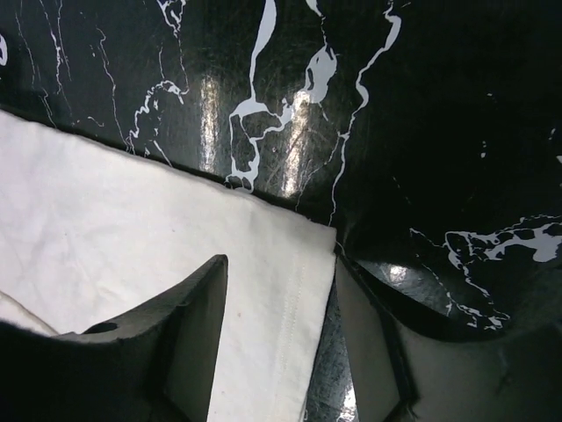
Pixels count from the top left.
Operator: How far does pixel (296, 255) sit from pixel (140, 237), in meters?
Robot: About 0.114 m apart.
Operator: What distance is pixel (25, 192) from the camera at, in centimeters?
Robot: About 27.3 cm from the camera.
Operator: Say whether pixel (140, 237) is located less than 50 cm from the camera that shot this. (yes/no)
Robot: yes
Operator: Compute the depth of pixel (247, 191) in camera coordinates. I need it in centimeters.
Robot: 16.8 cm from the camera.
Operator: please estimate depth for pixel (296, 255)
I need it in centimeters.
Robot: I'd estimate 16.9 cm.
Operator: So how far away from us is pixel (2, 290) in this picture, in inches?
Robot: It's roughly 15.5 in from the lens.
